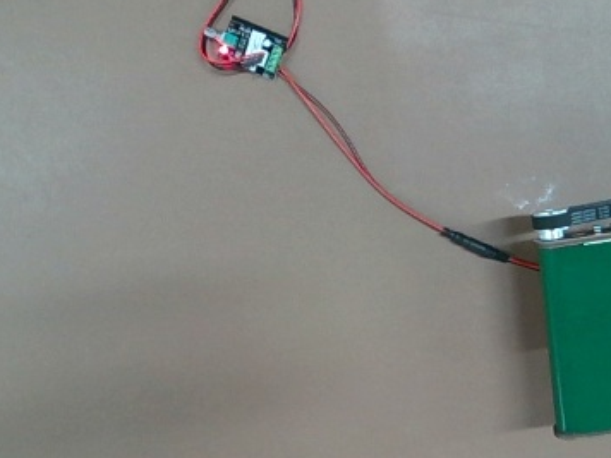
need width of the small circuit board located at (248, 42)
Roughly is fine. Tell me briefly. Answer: I'd put it at 0.03 meters.
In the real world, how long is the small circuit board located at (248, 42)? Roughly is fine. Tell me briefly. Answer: Looks like 0.05 meters.
